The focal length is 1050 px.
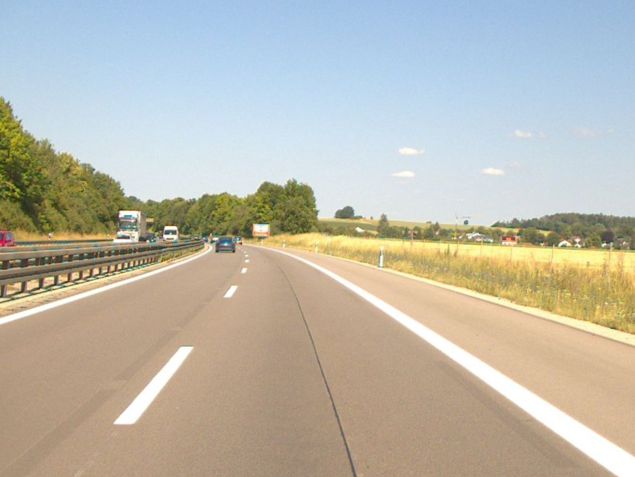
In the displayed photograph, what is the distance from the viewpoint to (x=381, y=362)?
41.7 ft

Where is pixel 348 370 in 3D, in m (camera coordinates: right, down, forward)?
(0.36, 1.44, 12.12)

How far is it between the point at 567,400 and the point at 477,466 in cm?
310

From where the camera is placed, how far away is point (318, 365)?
1227cm

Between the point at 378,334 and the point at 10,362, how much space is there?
5961 mm

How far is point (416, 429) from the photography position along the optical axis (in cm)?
829

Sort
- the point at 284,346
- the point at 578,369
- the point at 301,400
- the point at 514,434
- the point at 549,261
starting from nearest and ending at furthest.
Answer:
the point at 514,434, the point at 301,400, the point at 578,369, the point at 284,346, the point at 549,261

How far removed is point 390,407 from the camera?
936cm

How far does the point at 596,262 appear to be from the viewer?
102ft

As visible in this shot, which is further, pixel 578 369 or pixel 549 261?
pixel 549 261

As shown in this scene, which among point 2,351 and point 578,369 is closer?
point 578,369

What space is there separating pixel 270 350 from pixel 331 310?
725cm

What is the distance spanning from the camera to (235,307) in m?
21.9

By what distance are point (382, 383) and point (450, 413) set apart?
5.98 feet

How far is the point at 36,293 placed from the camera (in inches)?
1016

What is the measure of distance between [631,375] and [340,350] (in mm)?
3873

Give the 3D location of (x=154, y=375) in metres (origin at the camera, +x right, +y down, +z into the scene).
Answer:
(-1.75, 1.40, 11.35)

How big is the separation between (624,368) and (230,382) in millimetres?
4665

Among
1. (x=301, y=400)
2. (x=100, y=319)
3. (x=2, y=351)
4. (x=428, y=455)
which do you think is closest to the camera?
(x=428, y=455)

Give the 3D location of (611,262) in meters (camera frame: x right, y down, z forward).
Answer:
(8.43, 0.64, 30.27)

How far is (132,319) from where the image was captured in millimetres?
18860

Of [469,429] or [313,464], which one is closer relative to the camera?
[313,464]

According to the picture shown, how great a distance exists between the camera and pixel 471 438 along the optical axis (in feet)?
26.3
